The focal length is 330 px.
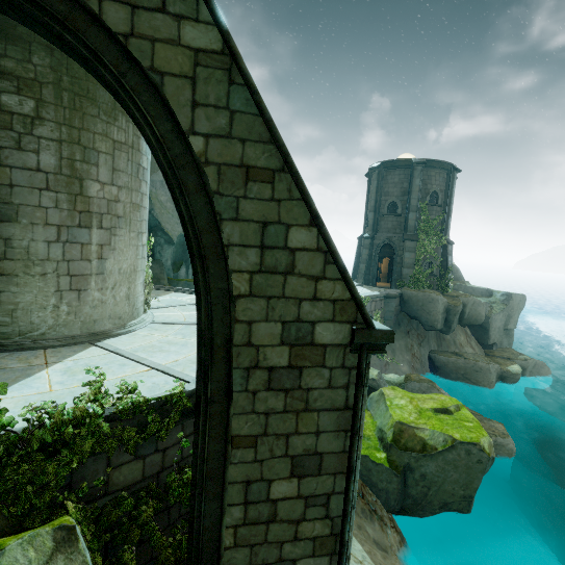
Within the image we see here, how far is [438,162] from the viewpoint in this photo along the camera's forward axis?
2425 cm

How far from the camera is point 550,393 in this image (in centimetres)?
4207

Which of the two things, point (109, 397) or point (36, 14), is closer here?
point (36, 14)

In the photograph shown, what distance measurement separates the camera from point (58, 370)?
6646 mm

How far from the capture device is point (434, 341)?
76.3 feet

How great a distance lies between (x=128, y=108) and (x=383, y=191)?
24959mm

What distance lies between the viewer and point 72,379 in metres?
6.33

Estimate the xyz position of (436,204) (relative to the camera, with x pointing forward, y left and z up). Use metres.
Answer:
(24.77, -11.65, 5.91)

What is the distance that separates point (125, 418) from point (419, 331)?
72.2 feet

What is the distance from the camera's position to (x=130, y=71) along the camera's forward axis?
3517 millimetres

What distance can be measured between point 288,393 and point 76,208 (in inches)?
276

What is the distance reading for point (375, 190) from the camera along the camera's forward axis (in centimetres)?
2620

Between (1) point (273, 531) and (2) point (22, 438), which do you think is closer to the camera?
(2) point (22, 438)

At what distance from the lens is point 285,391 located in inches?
168

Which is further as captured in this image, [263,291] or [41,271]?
[41,271]

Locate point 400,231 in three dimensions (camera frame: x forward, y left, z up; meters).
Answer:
(25.24, -9.04, 3.93)

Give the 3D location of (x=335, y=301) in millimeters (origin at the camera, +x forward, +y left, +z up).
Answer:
(4251, -686, -235)

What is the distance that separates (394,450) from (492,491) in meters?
6.66

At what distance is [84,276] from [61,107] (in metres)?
3.90

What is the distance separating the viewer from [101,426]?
468cm

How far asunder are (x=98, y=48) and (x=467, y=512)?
12912 mm

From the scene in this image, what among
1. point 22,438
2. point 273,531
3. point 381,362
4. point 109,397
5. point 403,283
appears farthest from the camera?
point 403,283

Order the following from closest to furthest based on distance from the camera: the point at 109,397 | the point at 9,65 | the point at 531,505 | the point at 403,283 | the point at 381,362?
the point at 109,397 < the point at 9,65 < the point at 531,505 < the point at 381,362 < the point at 403,283
